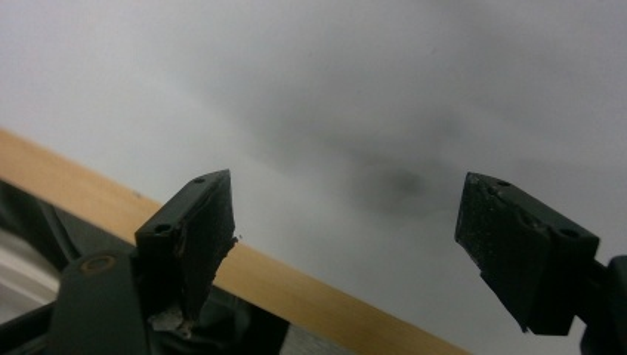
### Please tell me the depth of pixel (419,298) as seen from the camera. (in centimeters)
15.0 centimeters

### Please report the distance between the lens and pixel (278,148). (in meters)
0.140 meters

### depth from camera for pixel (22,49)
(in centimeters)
14.8 centimeters

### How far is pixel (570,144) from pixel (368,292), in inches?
4.0 inches

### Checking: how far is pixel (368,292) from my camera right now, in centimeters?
15.3 centimeters

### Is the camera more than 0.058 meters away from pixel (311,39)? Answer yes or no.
yes

